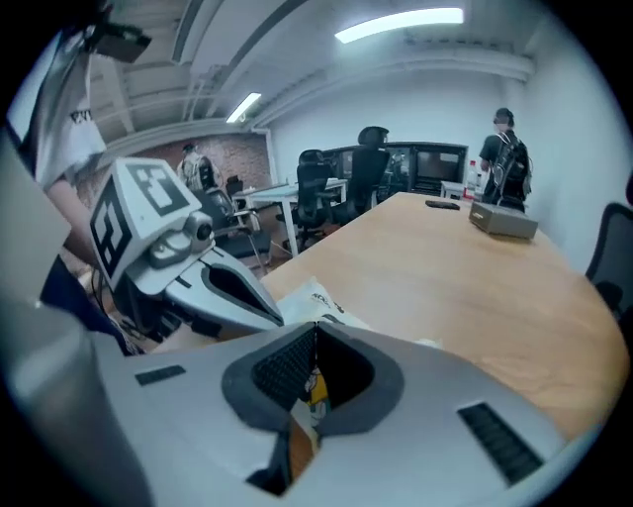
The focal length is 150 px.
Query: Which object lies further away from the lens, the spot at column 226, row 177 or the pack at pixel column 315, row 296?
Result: The spot at column 226, row 177.
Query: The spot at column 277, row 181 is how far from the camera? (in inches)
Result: Approximately 167.1 inches.
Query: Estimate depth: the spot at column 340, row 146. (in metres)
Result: Approximately 2.688 metres.
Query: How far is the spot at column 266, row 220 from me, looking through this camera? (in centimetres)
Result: Approximately 346.7 centimetres.
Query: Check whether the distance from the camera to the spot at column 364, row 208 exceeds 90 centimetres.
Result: Yes.
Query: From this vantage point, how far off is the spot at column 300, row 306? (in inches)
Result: Approximately 6.1 inches.
